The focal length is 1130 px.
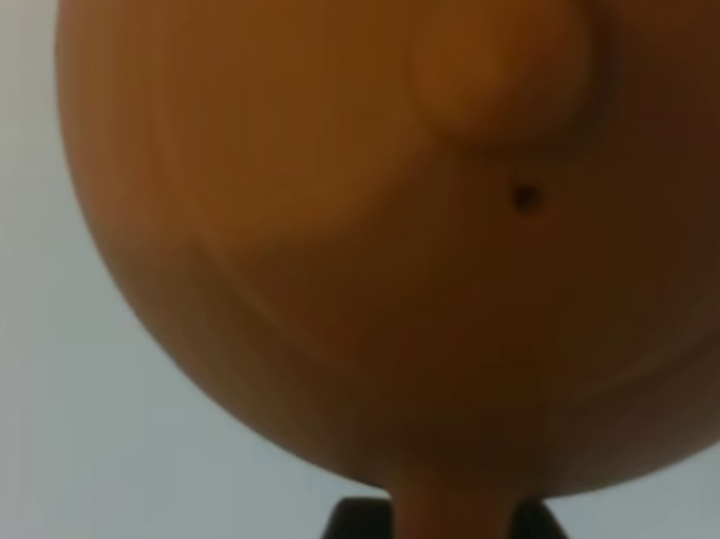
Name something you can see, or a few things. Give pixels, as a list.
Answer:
- squat round reddish-brown clay teapot [502,124]

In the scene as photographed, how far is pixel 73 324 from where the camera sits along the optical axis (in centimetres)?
30.2

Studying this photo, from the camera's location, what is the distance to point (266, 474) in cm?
31.4

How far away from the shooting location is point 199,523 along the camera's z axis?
31.7cm

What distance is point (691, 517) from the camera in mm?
336

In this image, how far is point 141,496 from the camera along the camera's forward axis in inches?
12.43

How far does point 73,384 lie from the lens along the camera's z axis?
0.31 meters

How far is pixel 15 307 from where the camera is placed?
302 millimetres
